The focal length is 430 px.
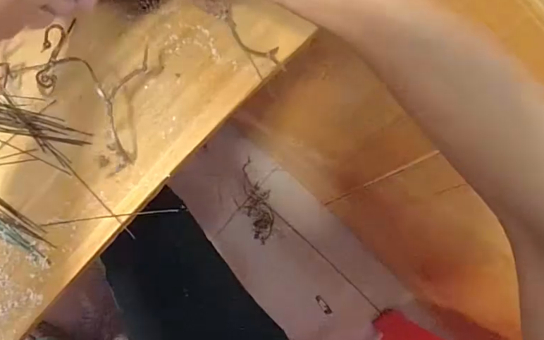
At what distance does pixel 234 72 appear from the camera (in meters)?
0.321

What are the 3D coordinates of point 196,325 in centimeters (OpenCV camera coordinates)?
(-8.4, 17.7, 46.6)

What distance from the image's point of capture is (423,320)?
968 millimetres

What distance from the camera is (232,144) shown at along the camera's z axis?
106.0cm

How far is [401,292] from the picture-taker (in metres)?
1.009

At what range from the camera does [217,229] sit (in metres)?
1.053

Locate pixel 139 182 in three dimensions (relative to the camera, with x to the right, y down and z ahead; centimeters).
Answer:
(-9.1, 0.8, 29.1)

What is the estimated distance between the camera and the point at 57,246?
0.885ft

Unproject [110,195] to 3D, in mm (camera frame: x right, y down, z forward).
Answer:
(-111, 15, 284)

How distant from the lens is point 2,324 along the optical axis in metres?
0.250

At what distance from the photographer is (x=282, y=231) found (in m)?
1.037

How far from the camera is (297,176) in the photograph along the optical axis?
104.1 cm
